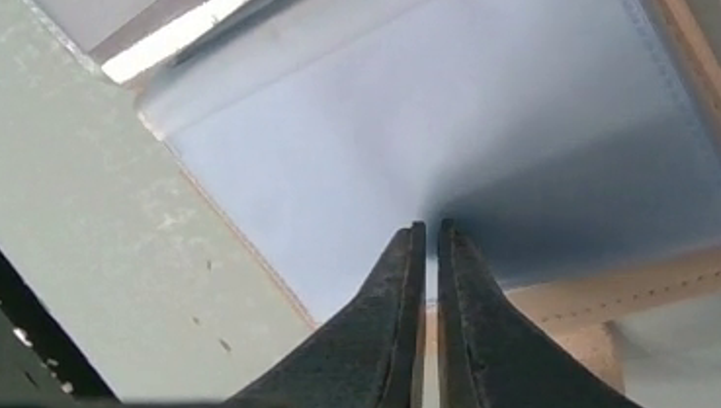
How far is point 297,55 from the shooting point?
137 mm

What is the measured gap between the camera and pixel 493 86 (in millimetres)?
124

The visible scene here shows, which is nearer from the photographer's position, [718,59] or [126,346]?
[718,59]

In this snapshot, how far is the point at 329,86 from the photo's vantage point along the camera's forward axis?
138 mm

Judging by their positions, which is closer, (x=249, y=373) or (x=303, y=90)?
(x=303, y=90)

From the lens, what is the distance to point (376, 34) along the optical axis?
128 millimetres

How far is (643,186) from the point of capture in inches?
4.85

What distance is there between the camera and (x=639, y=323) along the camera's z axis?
0.149m

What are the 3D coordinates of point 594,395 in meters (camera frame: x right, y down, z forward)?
(0.022, 0.018, 0.078)

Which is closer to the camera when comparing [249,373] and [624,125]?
[624,125]

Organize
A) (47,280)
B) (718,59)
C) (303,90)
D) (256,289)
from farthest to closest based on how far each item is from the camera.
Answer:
(47,280), (256,289), (303,90), (718,59)

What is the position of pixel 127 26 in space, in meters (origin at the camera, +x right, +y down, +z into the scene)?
(-0.038, -0.030, 0.143)

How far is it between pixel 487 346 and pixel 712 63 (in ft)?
0.179

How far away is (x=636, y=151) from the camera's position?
0.120m

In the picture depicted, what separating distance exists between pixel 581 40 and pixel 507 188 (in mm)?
30

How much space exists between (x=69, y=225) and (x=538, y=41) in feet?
0.453

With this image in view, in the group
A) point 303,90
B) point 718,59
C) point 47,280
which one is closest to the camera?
point 718,59

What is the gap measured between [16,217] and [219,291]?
6.1 cm

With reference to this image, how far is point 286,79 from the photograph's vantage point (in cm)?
14.1

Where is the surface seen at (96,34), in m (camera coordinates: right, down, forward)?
(-0.045, -0.029, 0.147)

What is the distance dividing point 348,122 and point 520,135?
3.0 cm

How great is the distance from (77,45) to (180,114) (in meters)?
0.021

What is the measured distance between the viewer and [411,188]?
0.144m
